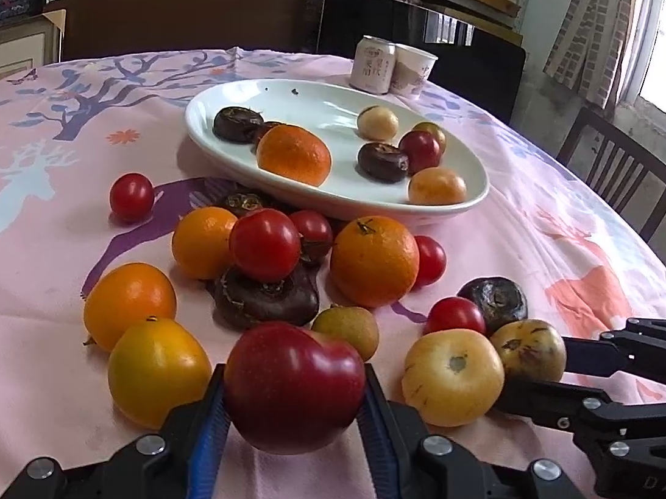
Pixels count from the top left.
I'm wondering whether the dark red round fruit seen at 295,387 is less wide than 3 in.
(A) No (B) Yes
B

Tell me the distance from the viewpoint to the white oval plate seen at 341,204.
(A) 4 in (B) 8 in
B

Depth of the dark red round fruit seen at 295,387 from the viewer? A rough figure will do.
4 in

